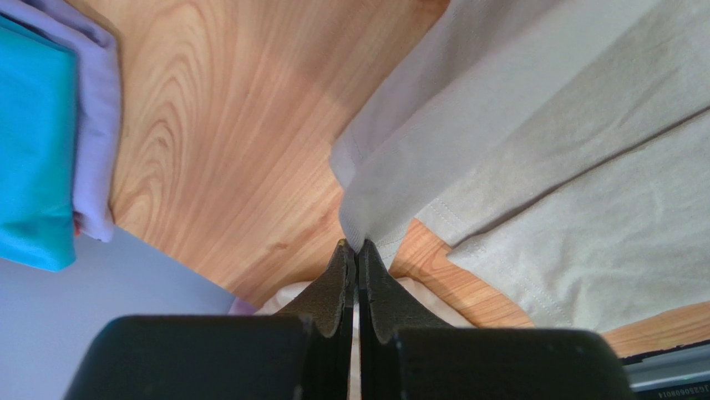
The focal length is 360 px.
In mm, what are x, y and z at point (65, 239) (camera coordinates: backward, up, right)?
(-289, -29, -239)

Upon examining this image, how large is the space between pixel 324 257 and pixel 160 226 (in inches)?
6.04

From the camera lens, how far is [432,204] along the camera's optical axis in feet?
0.713

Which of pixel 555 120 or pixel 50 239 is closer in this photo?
pixel 555 120

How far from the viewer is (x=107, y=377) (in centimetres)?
3.0

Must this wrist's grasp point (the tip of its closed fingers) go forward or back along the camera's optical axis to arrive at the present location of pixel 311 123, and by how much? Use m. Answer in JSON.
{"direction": "forward", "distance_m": 0.060}

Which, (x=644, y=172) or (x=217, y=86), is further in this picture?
(x=217, y=86)

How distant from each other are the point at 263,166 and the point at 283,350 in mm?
220

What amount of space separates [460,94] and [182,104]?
0.167 m

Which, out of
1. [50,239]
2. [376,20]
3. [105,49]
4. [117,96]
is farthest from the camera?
[50,239]

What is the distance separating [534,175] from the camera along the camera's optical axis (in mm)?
193

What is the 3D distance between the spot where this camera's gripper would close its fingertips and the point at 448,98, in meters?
0.080

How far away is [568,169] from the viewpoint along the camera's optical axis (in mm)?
187

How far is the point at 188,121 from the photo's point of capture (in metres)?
0.230

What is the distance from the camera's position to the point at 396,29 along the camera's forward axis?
0.538ft

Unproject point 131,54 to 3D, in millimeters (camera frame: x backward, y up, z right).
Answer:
(-208, 87, -133)

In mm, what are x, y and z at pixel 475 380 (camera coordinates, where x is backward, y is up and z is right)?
(-30, -15, 10)

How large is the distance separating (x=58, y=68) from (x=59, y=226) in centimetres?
15.3

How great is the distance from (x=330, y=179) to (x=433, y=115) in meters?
0.088

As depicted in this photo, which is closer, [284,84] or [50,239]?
[284,84]

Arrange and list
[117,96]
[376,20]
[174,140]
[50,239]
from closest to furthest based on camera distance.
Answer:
[376,20] < [117,96] < [174,140] < [50,239]

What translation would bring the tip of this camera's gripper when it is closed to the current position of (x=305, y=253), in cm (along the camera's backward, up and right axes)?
(-14.1, -2.1, -4.3)

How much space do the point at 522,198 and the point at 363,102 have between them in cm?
10.4

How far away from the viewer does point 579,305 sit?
0.234m

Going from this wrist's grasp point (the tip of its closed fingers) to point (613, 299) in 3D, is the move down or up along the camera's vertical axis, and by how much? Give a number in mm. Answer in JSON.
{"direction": "down", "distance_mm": 42}

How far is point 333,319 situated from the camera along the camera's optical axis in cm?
7.1

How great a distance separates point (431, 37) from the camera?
0.159 meters
